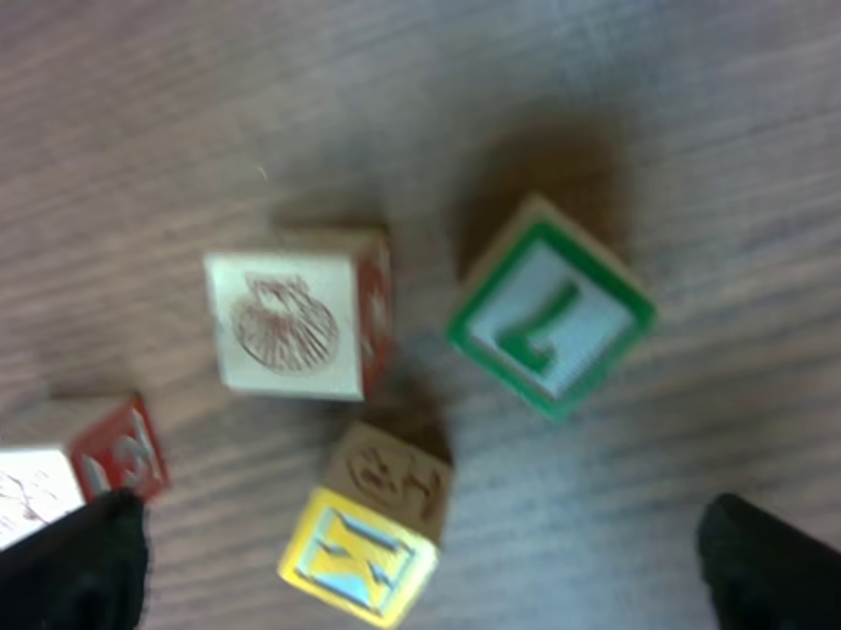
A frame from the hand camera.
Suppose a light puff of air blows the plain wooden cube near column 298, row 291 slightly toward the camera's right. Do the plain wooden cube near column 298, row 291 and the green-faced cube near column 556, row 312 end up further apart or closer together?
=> Closer together
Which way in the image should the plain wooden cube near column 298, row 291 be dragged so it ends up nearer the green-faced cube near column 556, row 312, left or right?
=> Right
